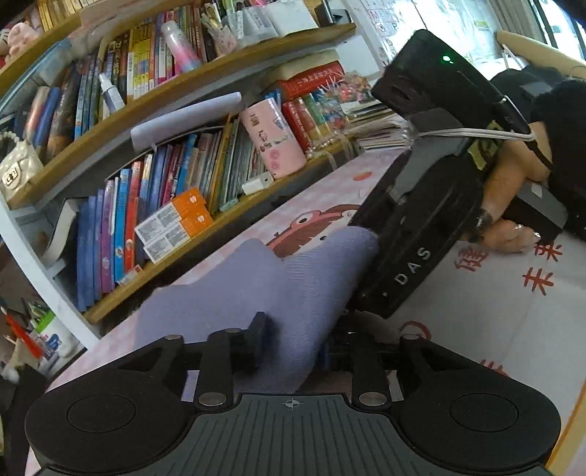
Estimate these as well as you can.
what depth is the spot at pixel 345,367 at
Give it in inches.
Around 3.8 in
Given the spot at pixel 363,460 and the spot at pixel 445,320, return the one closer to the camera.
The spot at pixel 363,460
distance the spot at pixel 129,194 and the spot at pixel 468,245
Give it in inches.
Around 23.0 in
